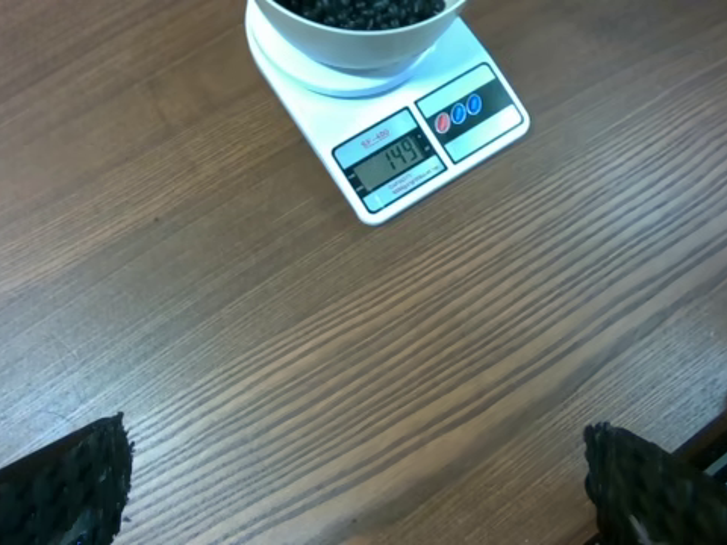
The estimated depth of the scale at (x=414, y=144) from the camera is 0.354 m.
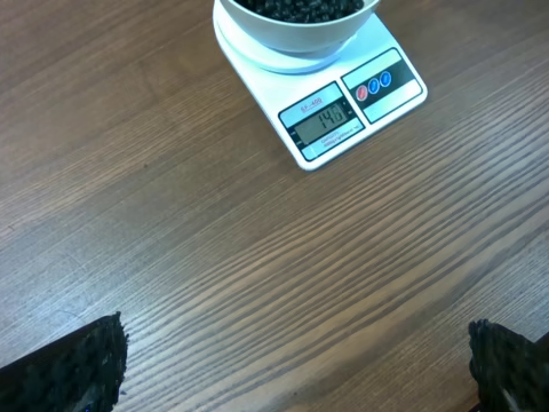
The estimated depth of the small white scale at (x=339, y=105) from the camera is 0.350 m.
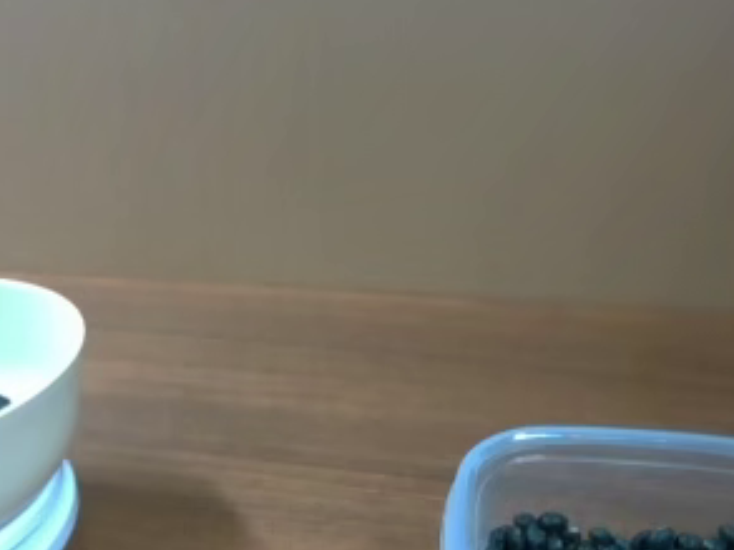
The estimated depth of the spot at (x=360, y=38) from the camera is 0.571 m.
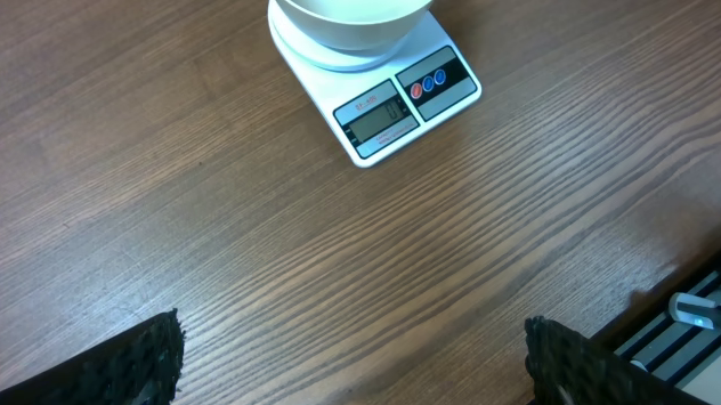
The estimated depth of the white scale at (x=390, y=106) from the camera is 0.355 m.
